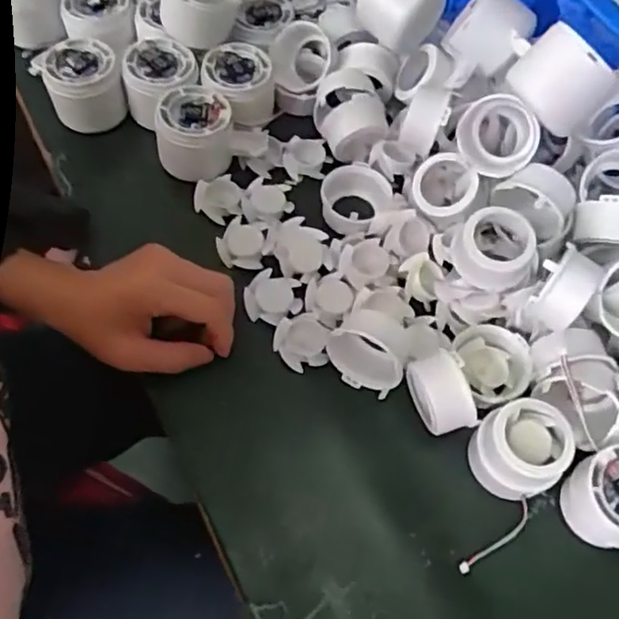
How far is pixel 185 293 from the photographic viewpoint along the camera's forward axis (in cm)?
39.1

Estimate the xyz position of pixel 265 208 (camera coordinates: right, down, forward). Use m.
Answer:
(-0.034, -0.078, 0.478)

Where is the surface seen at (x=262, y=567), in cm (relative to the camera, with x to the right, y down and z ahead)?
(-2.8, 15.5, 37.2)

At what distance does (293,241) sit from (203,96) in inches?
5.18

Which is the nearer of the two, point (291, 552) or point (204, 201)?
point (291, 552)

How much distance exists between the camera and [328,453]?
0.406 meters

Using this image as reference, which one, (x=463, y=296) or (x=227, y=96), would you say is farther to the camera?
(x=227, y=96)

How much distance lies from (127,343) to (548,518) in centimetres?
28.7

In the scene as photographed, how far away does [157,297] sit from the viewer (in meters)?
0.389

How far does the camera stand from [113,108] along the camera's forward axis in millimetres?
497

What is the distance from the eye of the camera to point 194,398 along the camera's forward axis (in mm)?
417

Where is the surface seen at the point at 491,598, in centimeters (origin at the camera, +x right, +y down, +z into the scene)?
(10.8, 17.1, 36.8)

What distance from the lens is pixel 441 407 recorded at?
391mm

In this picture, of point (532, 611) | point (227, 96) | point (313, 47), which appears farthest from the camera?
point (313, 47)

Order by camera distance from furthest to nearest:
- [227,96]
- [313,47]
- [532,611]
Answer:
[313,47] → [227,96] → [532,611]

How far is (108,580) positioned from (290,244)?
332 millimetres

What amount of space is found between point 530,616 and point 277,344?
22.8cm

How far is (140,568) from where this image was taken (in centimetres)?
54.0

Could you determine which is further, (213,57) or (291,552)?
(213,57)

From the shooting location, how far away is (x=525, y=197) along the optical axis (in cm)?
44.9

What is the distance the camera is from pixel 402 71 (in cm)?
51.5

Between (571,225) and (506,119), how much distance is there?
0.106 m

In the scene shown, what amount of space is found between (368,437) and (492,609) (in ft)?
0.405
